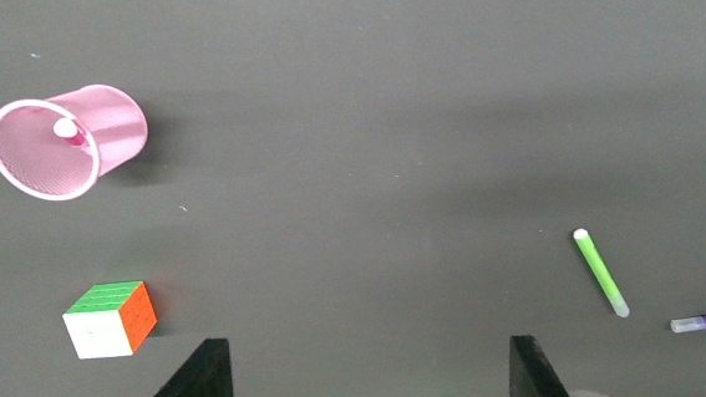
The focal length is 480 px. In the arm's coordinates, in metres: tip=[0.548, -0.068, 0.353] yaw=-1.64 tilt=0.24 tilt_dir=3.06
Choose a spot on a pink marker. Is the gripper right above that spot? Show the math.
Pink marker: pixel (67, 131)
Going straight down, the gripper lands at: (392, 133)
Gap right in the image ~ -0.265 m
Gap up in the image ~ 0.032 m
Image right, in the arm's axes = (cos(yaw), sin(yaw)) = (cos(-1.64), sin(-1.64)) = (-0.069, -0.998)
Image up, in the arm's axes = (-sin(yaw), cos(yaw)) = (0.998, -0.069)
Move = gap right * image right + gap up * image up = -0.265 * (-0.069, -0.998) + 0.032 * (0.998, -0.069) = (0.050, 0.262) m
Target = tip + move = (0.548, -0.068) + (0.050, 0.262) = (0.598, 0.194) m
Length of the move = sqrt(0.050**2 + 0.262**2) = 0.267 m
Lined up (within 0.02 m)? 0.267 >= 0.02, so no
